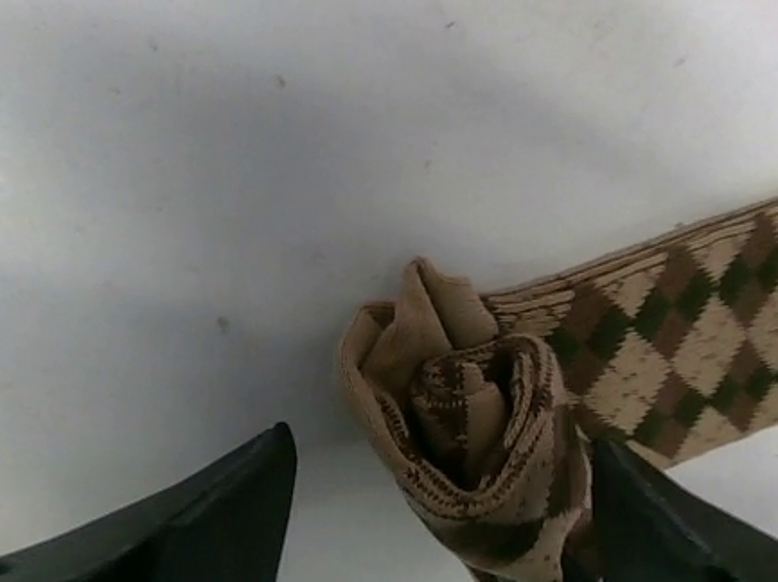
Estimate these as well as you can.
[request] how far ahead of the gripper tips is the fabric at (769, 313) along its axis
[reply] 6.5 cm
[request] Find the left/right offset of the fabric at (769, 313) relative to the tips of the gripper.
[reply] 9.5 cm right
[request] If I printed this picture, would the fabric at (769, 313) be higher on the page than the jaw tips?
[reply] yes
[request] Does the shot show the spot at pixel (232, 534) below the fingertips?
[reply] yes
